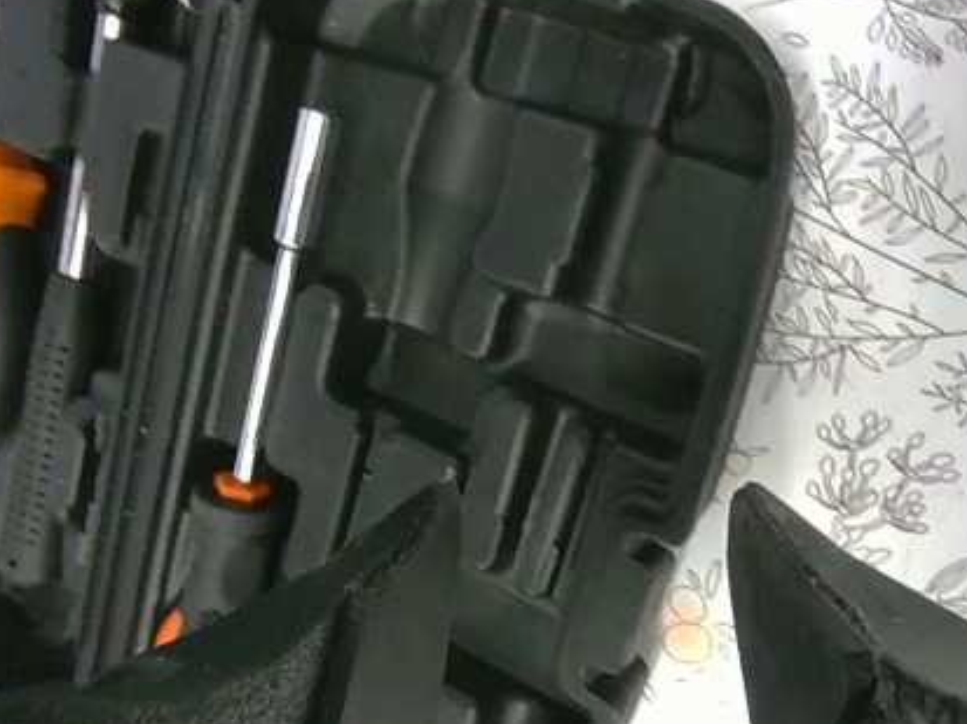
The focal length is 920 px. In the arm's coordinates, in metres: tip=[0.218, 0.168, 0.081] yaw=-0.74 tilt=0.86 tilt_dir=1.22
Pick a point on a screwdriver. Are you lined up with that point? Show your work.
Screwdriver: at (230, 528)
Where the gripper would land if lowered straight down: (683, 463)
Error right in the picture ≈ -0.124 m
Error up in the picture ≈ -0.025 m
Picture right, in the arm's axes = (cos(yaw), sin(yaw)) = (cos(-0.74), sin(-0.74)) = (0.738, -0.674)
Picture up, in the arm's axes = (-sin(yaw), cos(yaw)) = (0.674, 0.738)
Move = error right · picture right + error up · picture up = -0.124 · (0.738, -0.674) + (-0.025) · (0.674, 0.738) = (-0.108, 0.065) m
Goal = tip + move = (0.218, 0.168) + (-0.108, 0.065) = (0.110, 0.233) m
Length of the move = √((-0.108)² + 0.065²) = 0.126 m
Lined up (within 0.02 m)? 0.126 ≥ 0.02, so no
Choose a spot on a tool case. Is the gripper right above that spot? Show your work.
Tool case: at (537, 258)
Where the gripper would land if lowered straight down: (683, 463)
Error right in the picture ≈ -0.035 m
Error up in the picture ≈ 0.043 m
Picture right, in the arm's axes = (cos(yaw), sin(yaw)) = (cos(-0.74), sin(-0.74)) = (0.738, -0.674)
Picture up, in the arm's axes = (-sin(yaw), cos(yaw)) = (0.674, 0.738)
Move = error right · picture right + error up · picture up = -0.035 · (0.738, -0.674) + 0.043 · (0.674, 0.738) = (0.003, 0.055) m
Goal = tip + move = (0.218, 0.168) + (0.003, 0.055) = (0.221, 0.223) m
Length of the move = √(0.003² + 0.055²) = 0.055 m
Lined up (within 0.02 m)? 0.055 ≥ 0.02, so no
